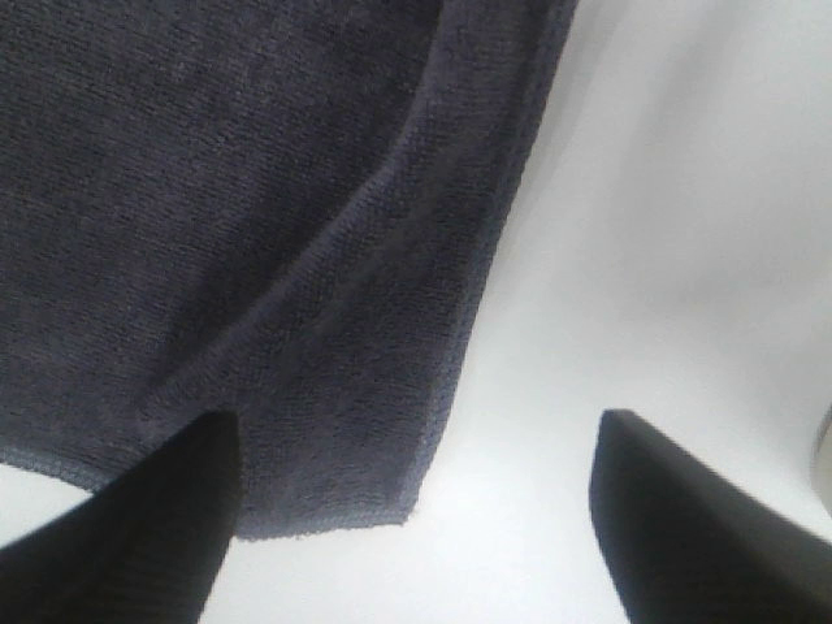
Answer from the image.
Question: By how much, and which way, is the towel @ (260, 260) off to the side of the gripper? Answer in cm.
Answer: Around 3.9 cm to the left.

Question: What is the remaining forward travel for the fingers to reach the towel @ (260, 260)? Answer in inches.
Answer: About 2.2 in, forward only.

